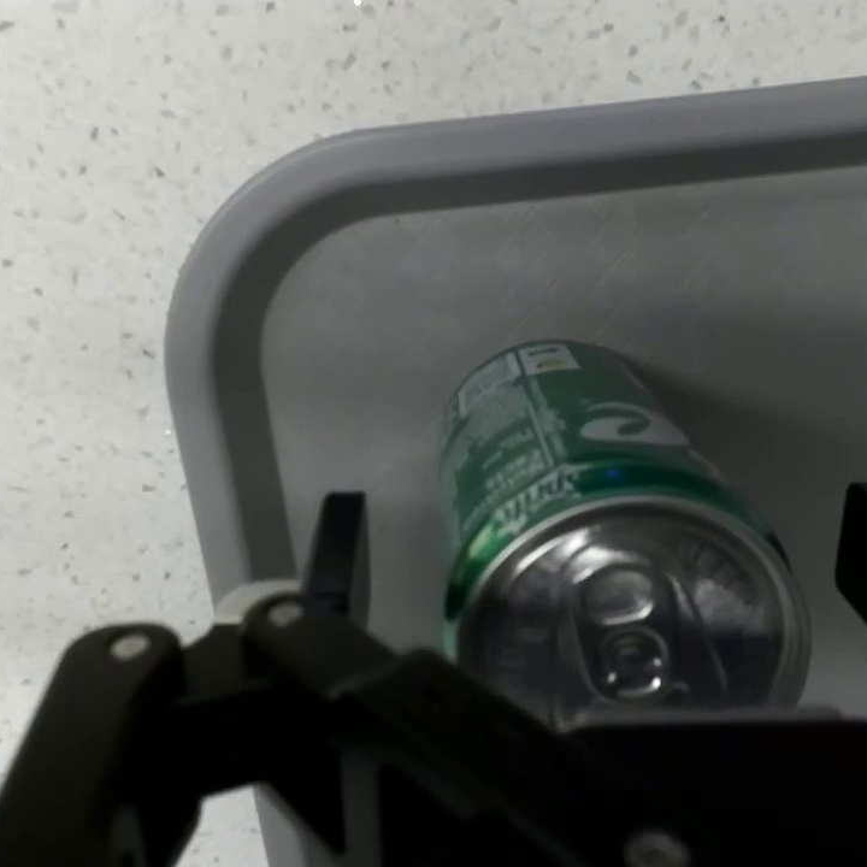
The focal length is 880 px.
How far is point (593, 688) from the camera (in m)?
0.136
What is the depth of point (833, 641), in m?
0.258
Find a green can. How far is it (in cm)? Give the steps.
Pixel: (626, 612)
Edge pixels: (453, 545), (757, 512)
Apparent size = sqrt((757 - 453)**2 + (545 - 512)**2) = 306 px
True size ~ 4.7 cm
Depth = focal length * true size / apparent size = 880 * 4.7 / 306 = 13.5 cm
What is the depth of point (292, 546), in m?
0.241
